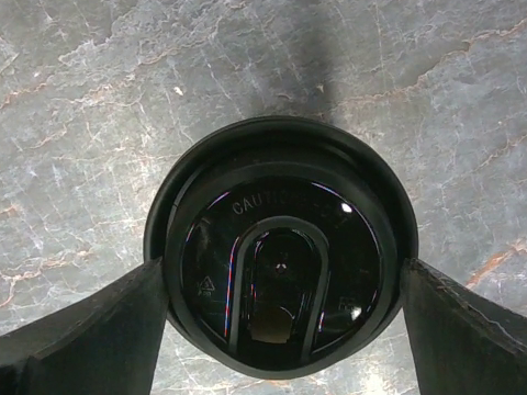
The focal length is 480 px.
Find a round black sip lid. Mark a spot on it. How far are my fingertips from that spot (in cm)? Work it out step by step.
Where the fingertips would meet: at (283, 269), depth: about 15.0 cm
Round black sip lid: at (282, 224), depth: about 13.7 cm
Ahead = object depth - fingertip depth = 13.7 - 15.0 = -1.3 cm
Right of the fingertips: about 0.0 cm
Down from the fingertips: about -1.4 cm
Total distance = sqrt(ahead^2 + right^2 + down^2) = sqrt((-1.3)^2 + 0.0^2 + (-1.4)^2) = 1.9 cm
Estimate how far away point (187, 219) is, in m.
0.139
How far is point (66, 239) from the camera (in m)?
0.268
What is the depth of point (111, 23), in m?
0.232
